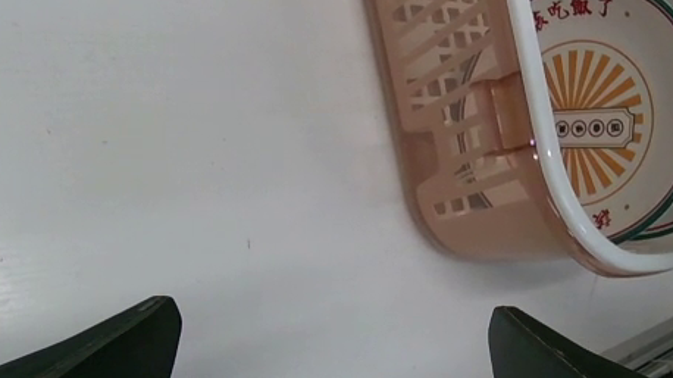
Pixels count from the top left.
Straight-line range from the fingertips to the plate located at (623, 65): 34.8 cm.
